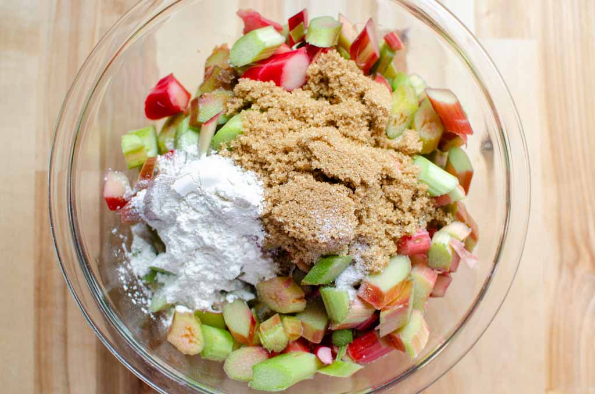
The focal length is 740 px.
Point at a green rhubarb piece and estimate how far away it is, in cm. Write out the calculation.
Pixel: (401, 110)
Opposite edges: (394, 138), (409, 83)
Apparent size = sqrt((409 - 394)^2 + (138 - 83)^2) = 57 px
Actual size: about 2.7 cm
Depth = focal length * actual size / apparent size = 740 * 2.7 / 57 = 35.1 cm
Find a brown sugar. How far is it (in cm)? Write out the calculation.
Pixel: (330, 165)
Opposite edges: (272, 82), (393, 254)
Apparent size = sqrt((393 - 272)^2 + (254 - 82)^2) = 210 px
Actual size: about 9.7 cm
Depth = focal length * actual size / apparent size = 740 * 9.7 / 210 = 34.2 cm
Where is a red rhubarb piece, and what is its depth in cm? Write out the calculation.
Pixel: (282, 70)
Opposite edges: (242, 75), (308, 64)
Apparent size = sqrt((308 - 242)^2 + (75 - 64)^2) = 67 px
Actual size: about 3.3 cm
Depth = focal length * actual size / apparent size = 740 * 3.3 / 67 = 36.4 cm
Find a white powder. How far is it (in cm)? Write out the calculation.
Pixel: (204, 230)
Opposite edges: (183, 153), (217, 302)
Apparent size = sqrt((217 - 183)^2 + (302 - 153)^2) = 153 px
Actual size: about 7.2 cm
Depth = focal length * actual size / apparent size = 740 * 7.2 / 153 = 34.8 cm
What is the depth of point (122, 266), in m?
0.384
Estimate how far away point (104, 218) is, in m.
0.390
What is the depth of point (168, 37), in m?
0.396
